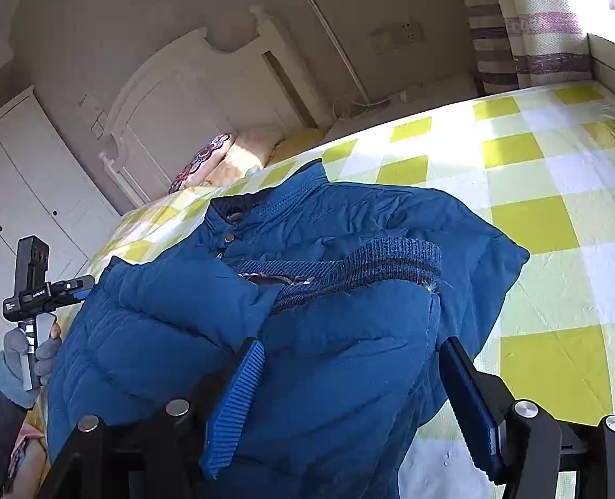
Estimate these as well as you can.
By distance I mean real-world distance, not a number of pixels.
The distance separating the spot at [492, 107] and the spot at [434, 140] is roughly 96 millimetres.
Of the spot at [267, 29] and the spot at [156, 123], the one nearer the lens is the spot at [267, 29].
The spot at [502, 94] has a depth from the camera of 338 millimetres.
As the crow flies, the spot at [502, 94] to the spot at [410, 371] is 400 millimetres.
Measured from the camera, the spot at [492, 107] sits behind the spot at [410, 371] by 210 millimetres.
From the spot at [344, 13] to the spot at [156, 123] it is 1070 millimetres.
The spot at [434, 140] appears at a camera distance of 335 millimetres.
